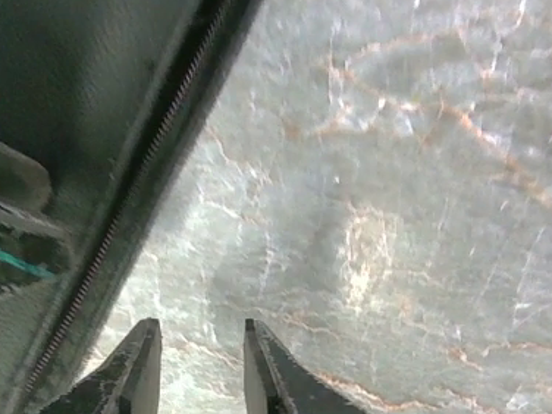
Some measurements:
<question>How far into the scene is the spot at pixel column 149, row 372, counting from the camera? Give it in centimetres. No need to be exact. Number only.</question>
<answer>12</answer>
<question>How far into the scene is the spot at pixel column 232, row 326, counting from the camera? Give it in centimetres. No need to be exact. Number only.</question>
<answer>18</answer>
<question>How far into the scene is the spot at pixel column 429, row 2, counting from the camera? Give it in centimetres. No need to be exact. Number only.</question>
<answer>17</answer>
<question>How far into the scene is the spot at pixel column 143, row 59, counting from the camera? Give it in centimetres. No need to be exact. Number only.</question>
<answer>15</answer>
<question>How far into the scene is the spot at pixel column 549, row 379, counting from the camera? Give it in centimetres. No need to be exact. Number only.</question>
<answer>18</answer>
<question>How far into the scene is the spot at pixel column 87, row 168, counting from the camera? Give it in centimetres. No need to be exact. Number only.</question>
<answer>15</answer>
